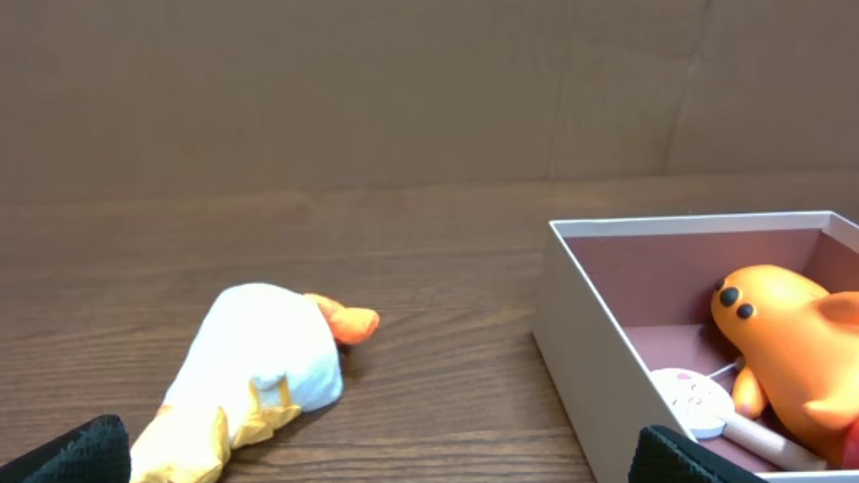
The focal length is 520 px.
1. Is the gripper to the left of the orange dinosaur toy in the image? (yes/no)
Yes
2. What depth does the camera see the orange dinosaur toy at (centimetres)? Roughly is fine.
About 27 cm
